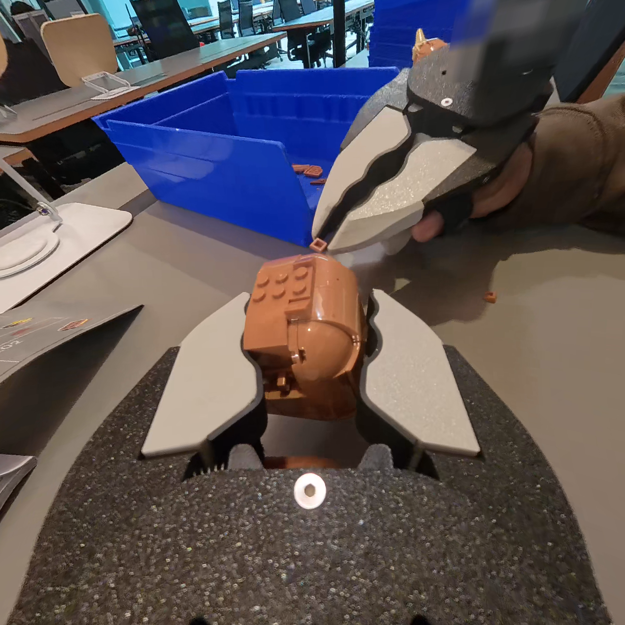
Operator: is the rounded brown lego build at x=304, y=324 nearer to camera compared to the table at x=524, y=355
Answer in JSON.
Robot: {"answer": true}
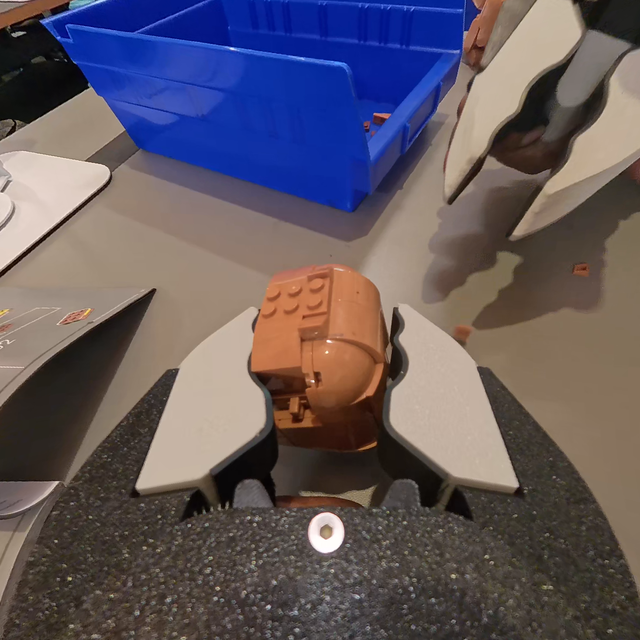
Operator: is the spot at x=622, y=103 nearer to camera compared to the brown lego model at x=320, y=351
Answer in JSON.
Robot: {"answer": false}
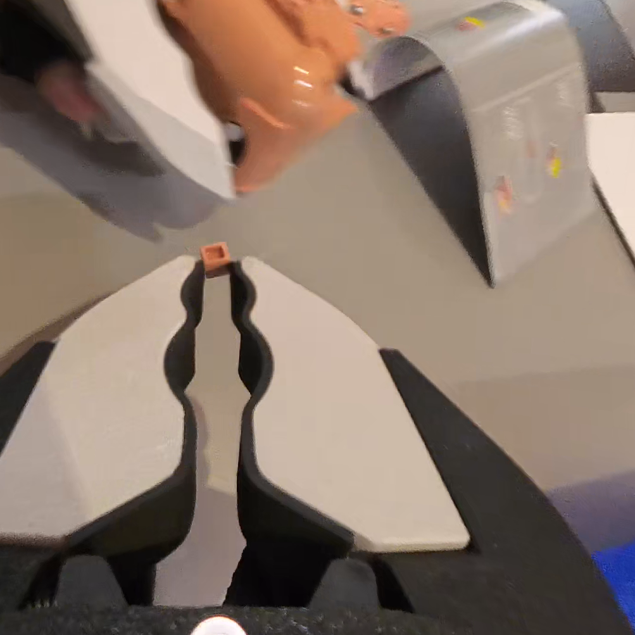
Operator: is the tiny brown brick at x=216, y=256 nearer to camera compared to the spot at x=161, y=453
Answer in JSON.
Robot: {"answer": false}
